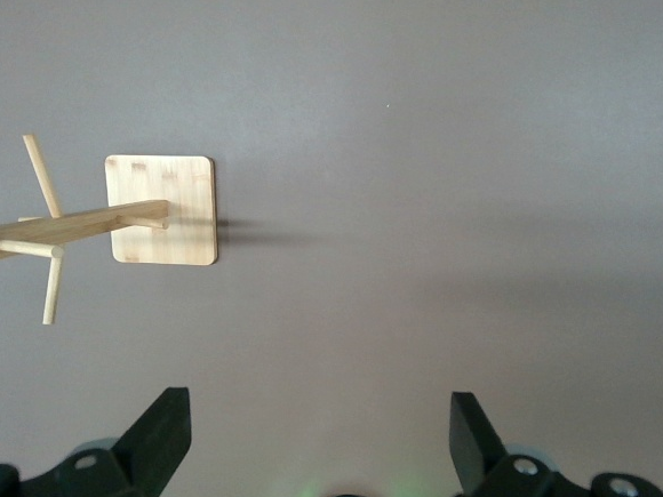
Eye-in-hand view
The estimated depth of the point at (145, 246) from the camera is 26.6 in.
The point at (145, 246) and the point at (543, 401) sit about 25.4 in from each other.
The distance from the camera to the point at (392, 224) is 24.9 in.
